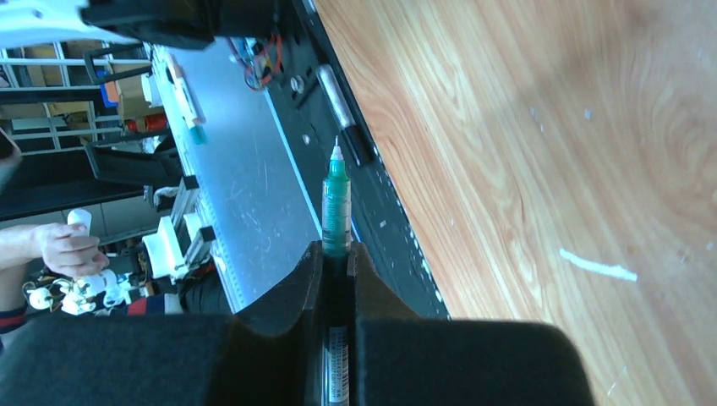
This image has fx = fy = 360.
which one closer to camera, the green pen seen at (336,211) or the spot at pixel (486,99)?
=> The green pen seen at (336,211) is nearer.
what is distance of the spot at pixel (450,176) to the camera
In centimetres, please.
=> I'd say 23.6 cm.
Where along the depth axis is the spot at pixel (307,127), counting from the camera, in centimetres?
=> 35.0 cm or so.
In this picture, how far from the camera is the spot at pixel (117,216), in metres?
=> Approximately 3.745 m.
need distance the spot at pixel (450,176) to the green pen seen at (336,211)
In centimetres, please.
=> Approximately 13.6 cm.
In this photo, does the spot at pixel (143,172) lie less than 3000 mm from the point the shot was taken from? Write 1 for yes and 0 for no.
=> 1
